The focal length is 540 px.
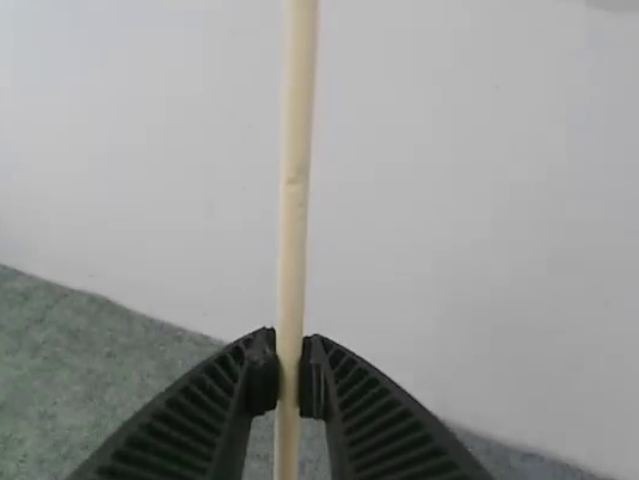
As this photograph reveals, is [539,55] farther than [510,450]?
No

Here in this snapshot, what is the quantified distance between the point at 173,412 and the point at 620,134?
0.300 m

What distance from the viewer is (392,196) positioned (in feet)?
1.211

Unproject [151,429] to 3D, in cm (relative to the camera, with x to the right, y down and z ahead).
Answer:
(-2.8, 3.2, 9.0)

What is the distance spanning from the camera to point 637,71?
284mm

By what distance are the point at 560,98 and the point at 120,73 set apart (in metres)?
0.289

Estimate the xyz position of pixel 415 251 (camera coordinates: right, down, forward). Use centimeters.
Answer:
(6.9, 0.8, 38.7)

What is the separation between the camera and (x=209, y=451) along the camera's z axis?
0.088 meters

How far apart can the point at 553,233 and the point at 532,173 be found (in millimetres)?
45

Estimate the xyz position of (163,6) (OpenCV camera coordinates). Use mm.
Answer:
(-99, -149, 346)

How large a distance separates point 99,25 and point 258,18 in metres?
0.116

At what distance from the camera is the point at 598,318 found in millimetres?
370

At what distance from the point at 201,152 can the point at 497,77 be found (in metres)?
0.211

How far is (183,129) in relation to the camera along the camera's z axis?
391 millimetres

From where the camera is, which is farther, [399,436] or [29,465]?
[29,465]

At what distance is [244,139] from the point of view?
1.248 ft

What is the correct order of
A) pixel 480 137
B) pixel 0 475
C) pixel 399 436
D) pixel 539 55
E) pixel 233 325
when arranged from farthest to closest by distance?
pixel 233 325 > pixel 0 475 > pixel 480 137 > pixel 539 55 > pixel 399 436

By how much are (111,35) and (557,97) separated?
28.8cm

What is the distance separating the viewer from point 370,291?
420mm

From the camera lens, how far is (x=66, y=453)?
1.246 feet

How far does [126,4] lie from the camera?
35.2cm

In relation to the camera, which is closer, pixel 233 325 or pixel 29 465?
pixel 29 465

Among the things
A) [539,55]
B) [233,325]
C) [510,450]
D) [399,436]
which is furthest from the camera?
[233,325]
